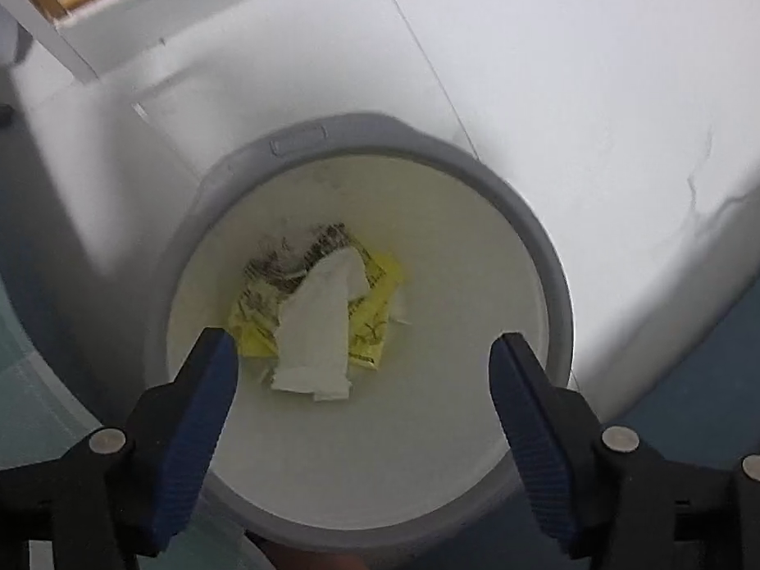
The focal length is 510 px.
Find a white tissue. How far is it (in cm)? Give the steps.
Pixel: (320, 332)
Edge pixels: (279, 312), (350, 326)
Span in pixels = √((350 - 279)² + (326 - 312)²) = 72 px
Physical span ≈ 5.9 cm
Distance = focal length × physical span / span in pixels = 510 × 5.9 / 72 = 41.8 cm
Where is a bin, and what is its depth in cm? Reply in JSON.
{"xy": [554, 307], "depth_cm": 23.9}
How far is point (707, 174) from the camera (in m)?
0.55
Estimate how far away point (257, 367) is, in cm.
39.6
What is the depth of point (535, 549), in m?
0.38
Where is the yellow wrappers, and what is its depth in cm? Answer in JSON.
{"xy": [382, 316], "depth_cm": 41.7}
